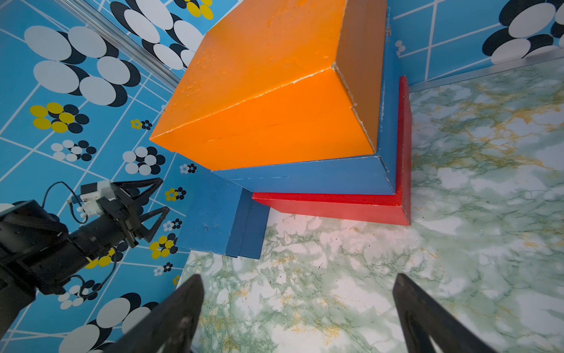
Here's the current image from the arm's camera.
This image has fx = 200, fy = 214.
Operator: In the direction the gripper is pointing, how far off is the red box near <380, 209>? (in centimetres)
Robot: 20.2 centimetres
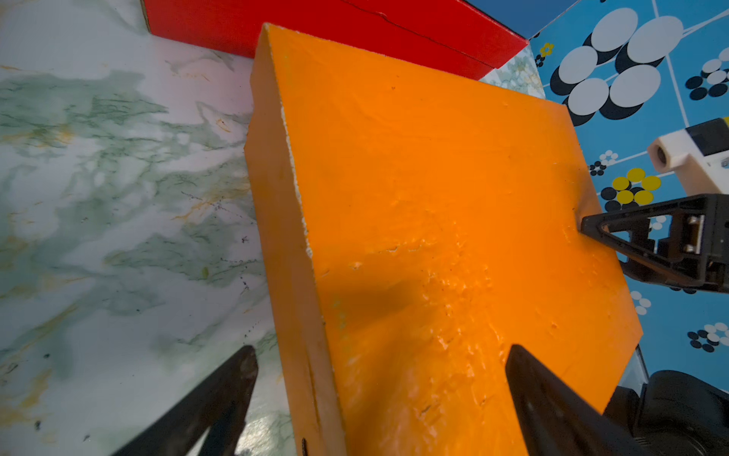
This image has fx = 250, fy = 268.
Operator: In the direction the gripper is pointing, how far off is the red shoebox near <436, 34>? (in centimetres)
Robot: 22.5 centimetres
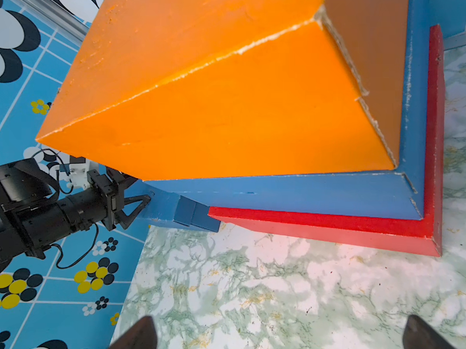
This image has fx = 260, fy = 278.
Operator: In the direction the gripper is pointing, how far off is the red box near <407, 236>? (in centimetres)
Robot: 14.5 centimetres
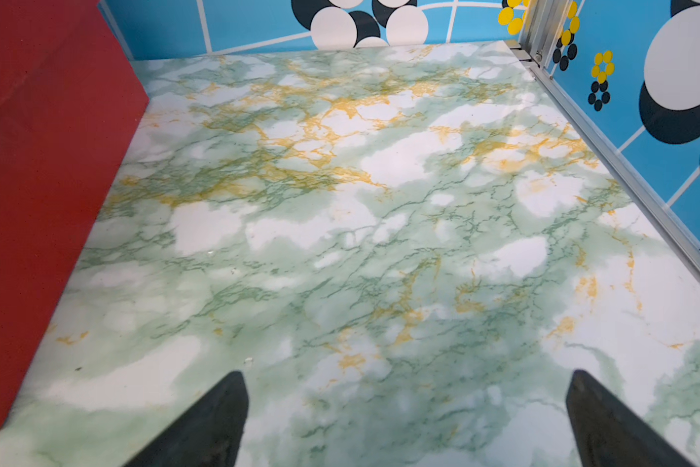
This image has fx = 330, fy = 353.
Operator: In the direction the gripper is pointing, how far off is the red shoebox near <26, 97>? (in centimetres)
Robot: 11.0 centimetres
